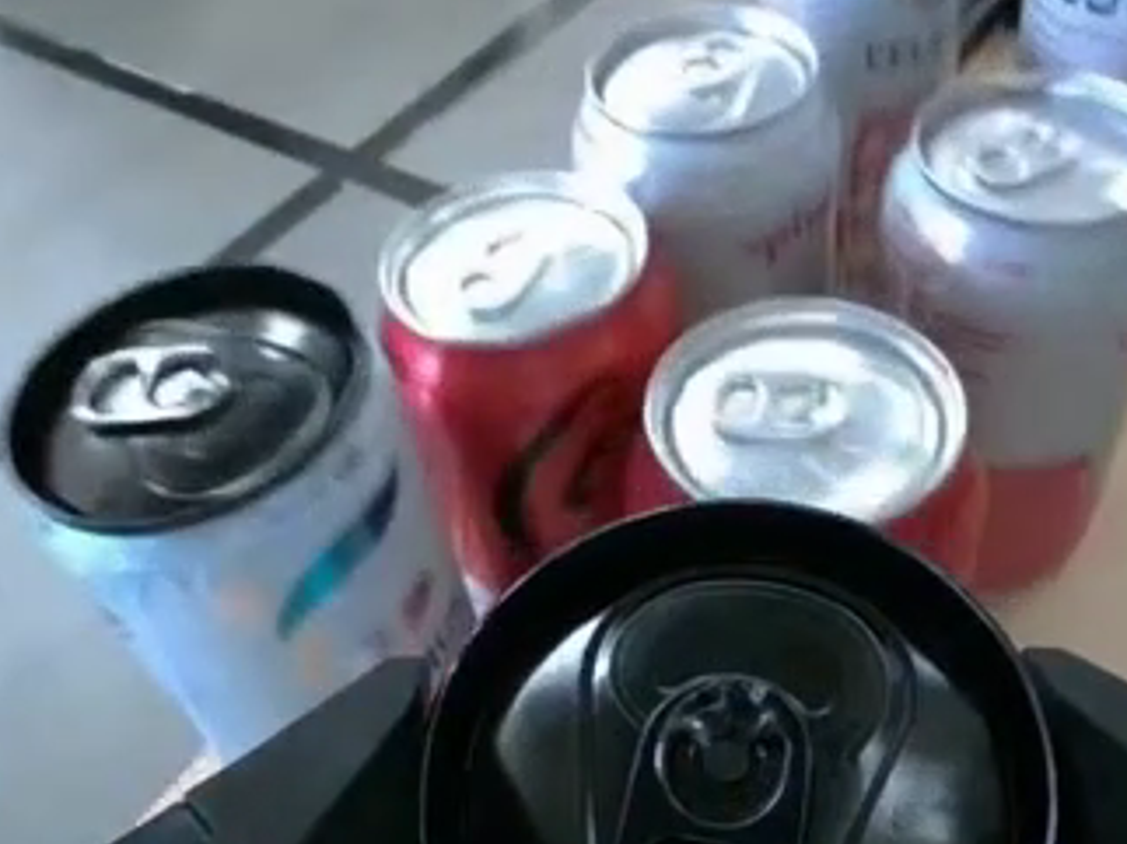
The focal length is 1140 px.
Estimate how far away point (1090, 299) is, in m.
0.228
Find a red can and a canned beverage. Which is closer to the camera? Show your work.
Red can: at (530, 295), depth ≈ 21.7 cm
Canned beverage: at (211, 457), depth ≈ 15.5 cm
Depths: 15.5 < 21.7
Answer: canned beverage
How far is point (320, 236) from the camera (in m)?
2.010
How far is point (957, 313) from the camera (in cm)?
23.8
